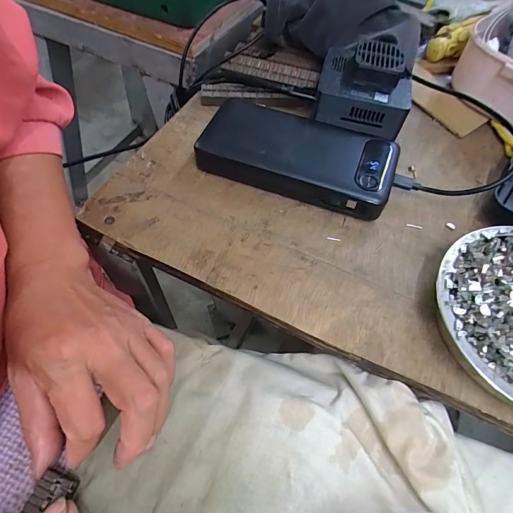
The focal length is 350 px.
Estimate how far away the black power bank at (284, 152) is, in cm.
28.8
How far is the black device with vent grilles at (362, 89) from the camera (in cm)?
29.3
